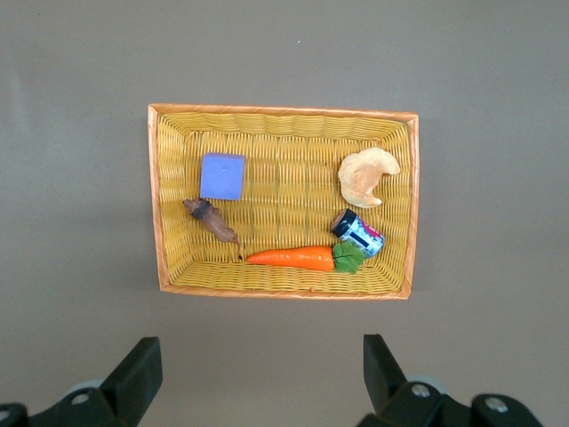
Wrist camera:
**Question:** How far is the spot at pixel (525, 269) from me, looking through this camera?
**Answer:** 58.6 cm

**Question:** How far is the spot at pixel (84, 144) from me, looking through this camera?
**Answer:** 55.7 cm

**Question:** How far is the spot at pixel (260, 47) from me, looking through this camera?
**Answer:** 53.4 cm

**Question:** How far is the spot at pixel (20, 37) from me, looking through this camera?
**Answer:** 53.3 cm

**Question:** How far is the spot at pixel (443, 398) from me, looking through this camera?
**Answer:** 10.2 cm

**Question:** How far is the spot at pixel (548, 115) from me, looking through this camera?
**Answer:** 54.8 cm

